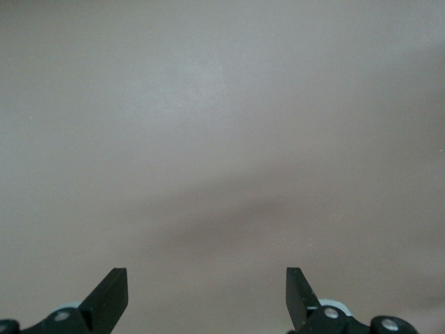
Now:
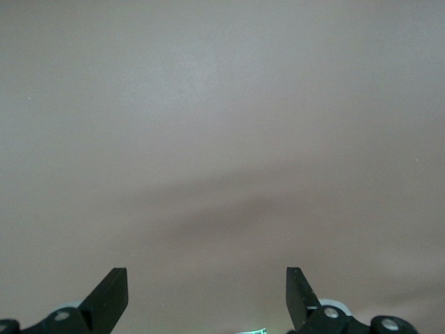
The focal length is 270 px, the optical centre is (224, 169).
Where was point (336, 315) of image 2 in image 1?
on the gripper
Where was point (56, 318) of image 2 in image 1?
on the gripper
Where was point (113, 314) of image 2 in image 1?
on the gripper
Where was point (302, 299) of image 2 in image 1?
on the gripper
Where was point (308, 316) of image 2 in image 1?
on the gripper
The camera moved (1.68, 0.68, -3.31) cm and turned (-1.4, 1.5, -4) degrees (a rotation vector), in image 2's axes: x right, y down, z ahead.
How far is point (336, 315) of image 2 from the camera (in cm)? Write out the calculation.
Match in image 1: it moves with the camera, so can't triangulate
Depth by eye: about 10.2 cm
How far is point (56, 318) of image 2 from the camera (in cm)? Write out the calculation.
Match in image 1: it moves with the camera, so can't triangulate
Depth by eye: about 10.2 cm
